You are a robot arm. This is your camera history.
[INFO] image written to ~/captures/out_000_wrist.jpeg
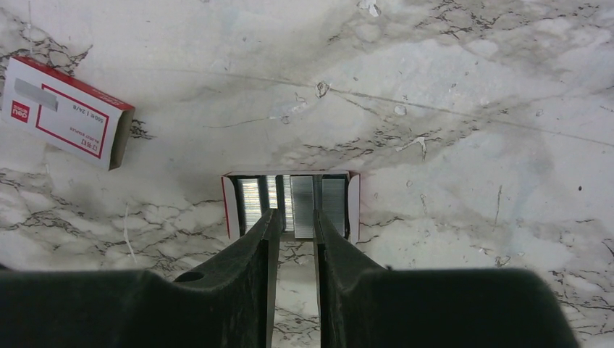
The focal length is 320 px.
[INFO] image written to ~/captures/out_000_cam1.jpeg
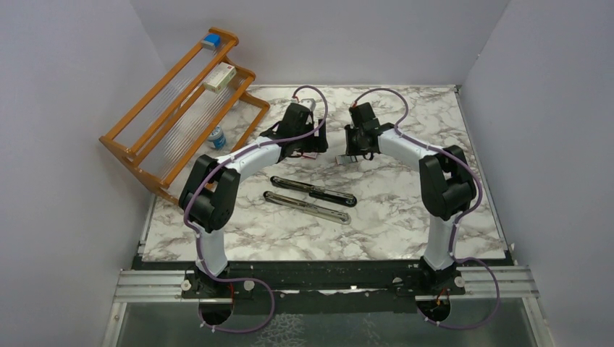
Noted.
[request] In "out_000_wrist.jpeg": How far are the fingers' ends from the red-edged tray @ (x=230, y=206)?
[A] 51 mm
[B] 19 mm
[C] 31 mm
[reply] [A]
